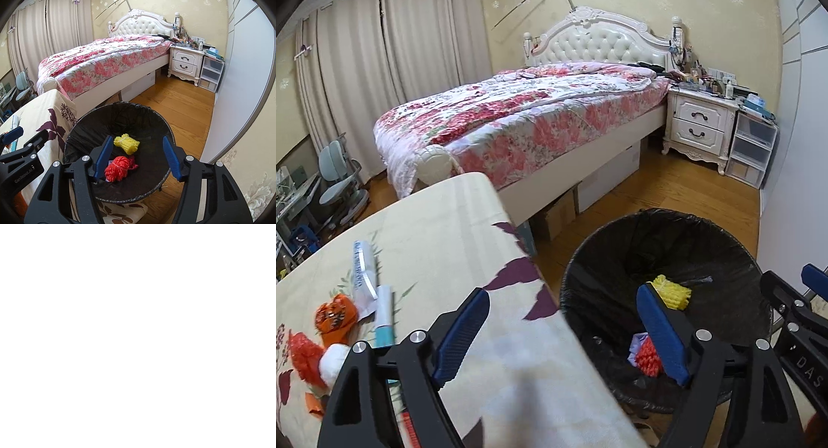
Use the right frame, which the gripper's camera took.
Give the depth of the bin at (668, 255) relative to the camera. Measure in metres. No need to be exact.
Approx. 0.34 metres.

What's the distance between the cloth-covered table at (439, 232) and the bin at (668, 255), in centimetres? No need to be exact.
Approx. 33 centimetres.

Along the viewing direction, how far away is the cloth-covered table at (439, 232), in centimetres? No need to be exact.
Approx. 24 centimetres.

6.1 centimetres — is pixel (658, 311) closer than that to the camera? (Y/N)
N.

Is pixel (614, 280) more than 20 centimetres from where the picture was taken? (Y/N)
Y.

